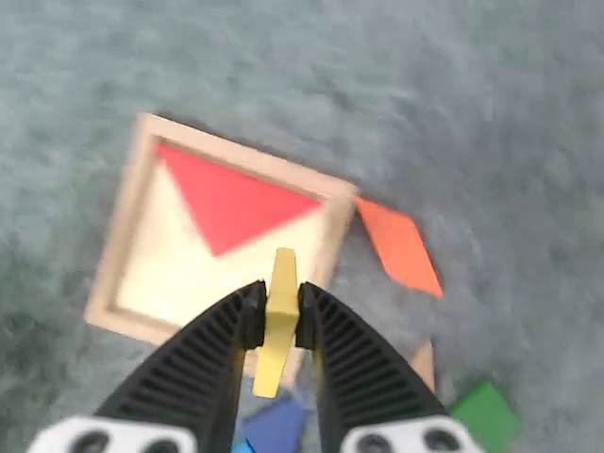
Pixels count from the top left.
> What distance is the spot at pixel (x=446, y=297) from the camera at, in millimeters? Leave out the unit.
254
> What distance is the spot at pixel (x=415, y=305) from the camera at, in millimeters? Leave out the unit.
255
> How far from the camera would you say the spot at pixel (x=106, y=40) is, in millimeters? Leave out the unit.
237
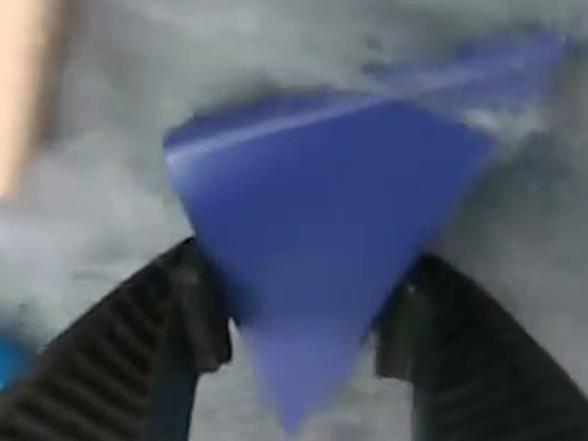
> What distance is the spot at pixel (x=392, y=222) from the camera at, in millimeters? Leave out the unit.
108
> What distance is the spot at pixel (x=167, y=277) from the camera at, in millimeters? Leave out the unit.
114
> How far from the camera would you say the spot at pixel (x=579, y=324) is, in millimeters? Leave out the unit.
120
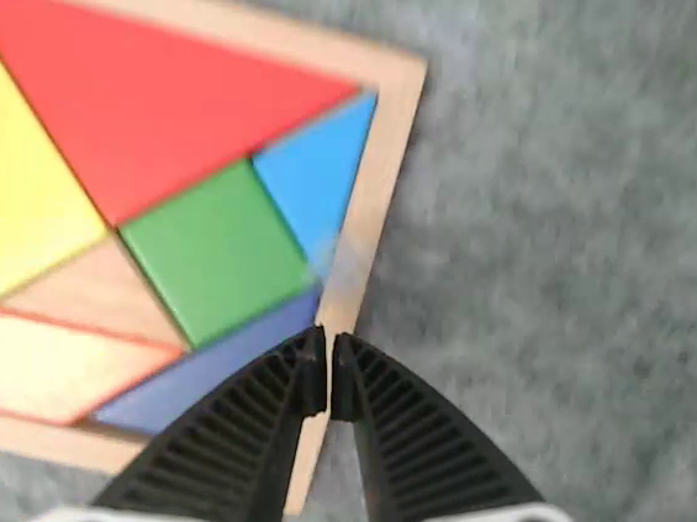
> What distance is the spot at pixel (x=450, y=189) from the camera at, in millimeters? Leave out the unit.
145
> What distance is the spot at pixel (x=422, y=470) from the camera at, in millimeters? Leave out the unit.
88
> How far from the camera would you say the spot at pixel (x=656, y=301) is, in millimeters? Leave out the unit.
150
